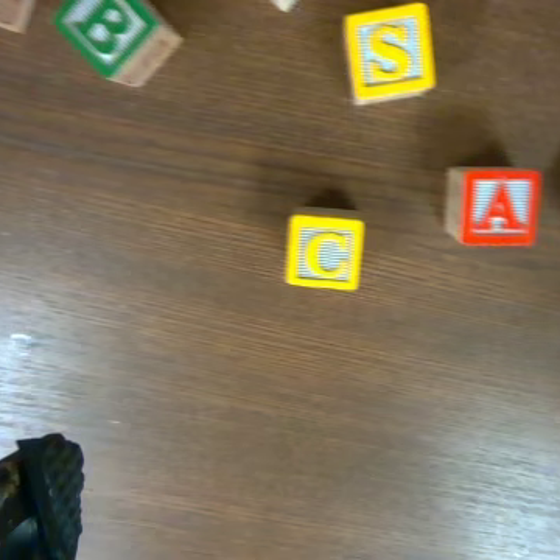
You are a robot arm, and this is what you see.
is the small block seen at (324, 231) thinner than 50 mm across yes
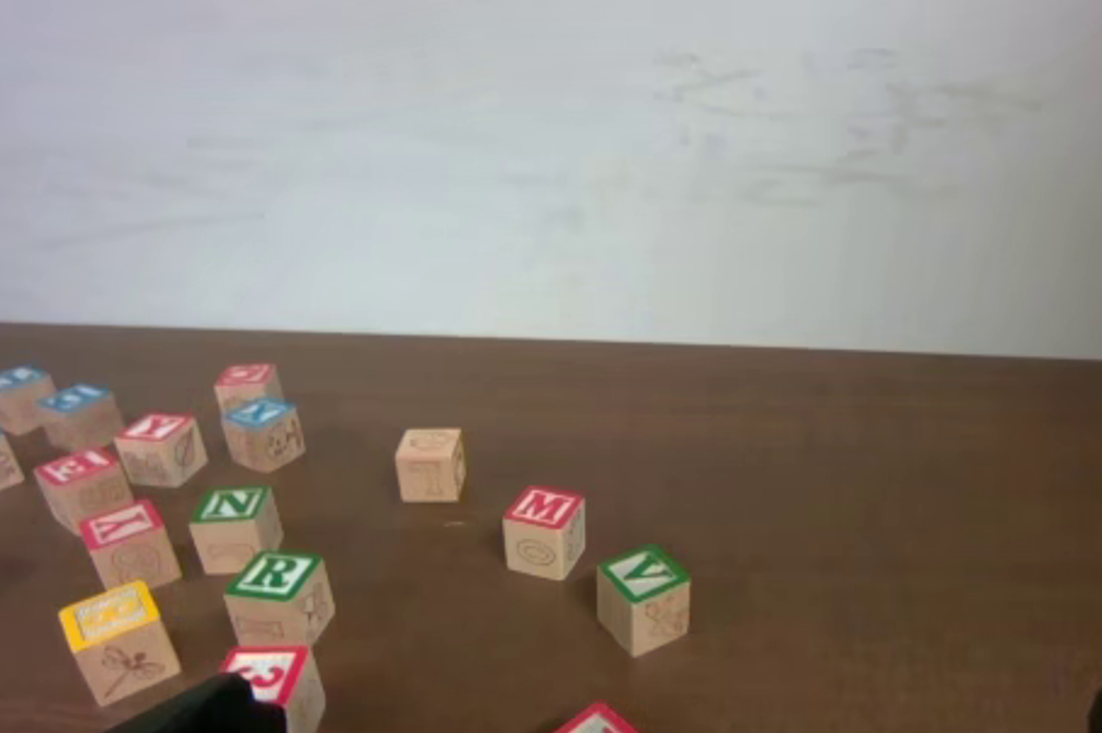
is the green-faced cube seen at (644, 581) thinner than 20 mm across no
